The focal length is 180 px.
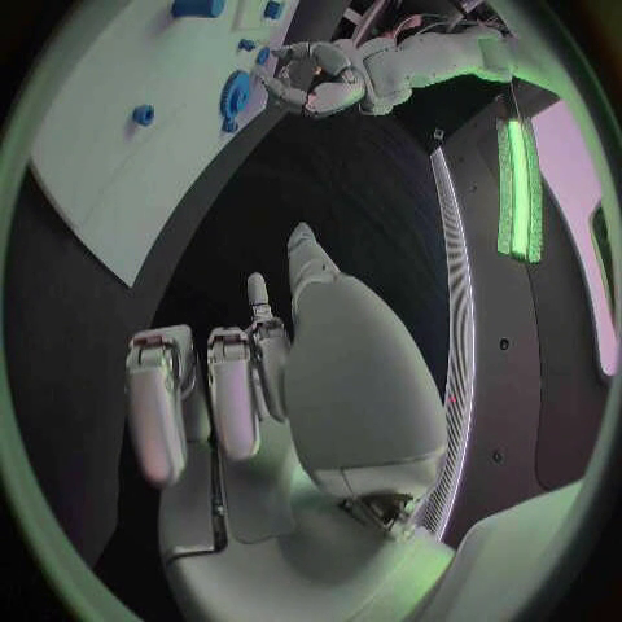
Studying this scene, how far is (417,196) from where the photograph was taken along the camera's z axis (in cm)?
138.0

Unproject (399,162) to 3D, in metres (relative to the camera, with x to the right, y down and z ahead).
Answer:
(0.944, -1.193, 1.364)

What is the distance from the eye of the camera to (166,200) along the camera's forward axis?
0.546 ft

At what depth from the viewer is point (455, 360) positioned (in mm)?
1145

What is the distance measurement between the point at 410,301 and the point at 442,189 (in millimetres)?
1773

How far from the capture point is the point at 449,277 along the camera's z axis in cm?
139.7

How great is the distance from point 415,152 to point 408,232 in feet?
4.870

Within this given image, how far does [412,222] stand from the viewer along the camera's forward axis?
121.6 centimetres

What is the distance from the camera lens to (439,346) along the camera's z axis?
1150 mm

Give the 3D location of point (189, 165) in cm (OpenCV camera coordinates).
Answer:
(-16.0, -16.2, 17.9)

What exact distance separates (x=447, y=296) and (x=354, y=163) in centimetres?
125.4

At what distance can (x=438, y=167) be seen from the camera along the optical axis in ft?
5.904

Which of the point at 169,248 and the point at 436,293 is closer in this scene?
the point at 169,248

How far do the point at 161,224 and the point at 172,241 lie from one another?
0.065 metres

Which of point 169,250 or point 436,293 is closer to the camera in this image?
point 169,250

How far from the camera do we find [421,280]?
113.9cm

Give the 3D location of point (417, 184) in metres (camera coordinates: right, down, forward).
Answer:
(1.191, -1.075, 1.446)

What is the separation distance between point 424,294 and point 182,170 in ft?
4.665

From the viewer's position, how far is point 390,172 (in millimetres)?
1221

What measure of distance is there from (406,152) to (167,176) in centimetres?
236.0
